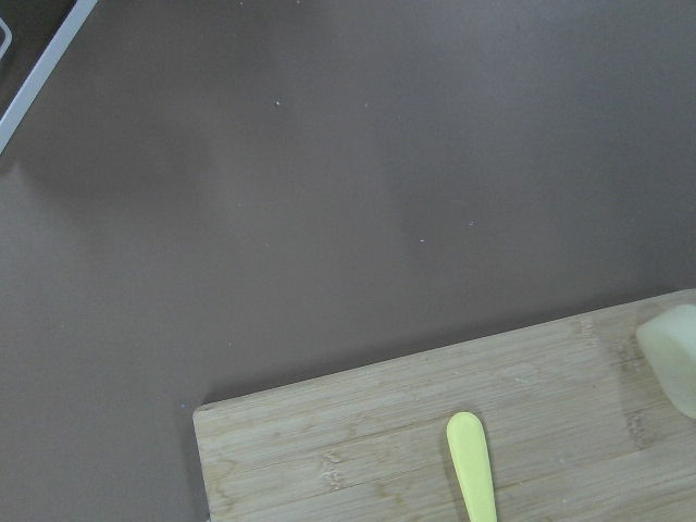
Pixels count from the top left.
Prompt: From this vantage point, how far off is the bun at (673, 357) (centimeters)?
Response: 29.3

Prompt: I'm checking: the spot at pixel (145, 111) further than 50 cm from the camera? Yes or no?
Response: No.

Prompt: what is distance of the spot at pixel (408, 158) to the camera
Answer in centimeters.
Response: 34.5

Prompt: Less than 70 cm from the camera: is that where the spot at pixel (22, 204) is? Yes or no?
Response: Yes.

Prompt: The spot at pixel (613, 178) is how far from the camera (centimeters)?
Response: 35.5

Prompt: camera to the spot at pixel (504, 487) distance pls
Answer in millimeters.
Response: 301

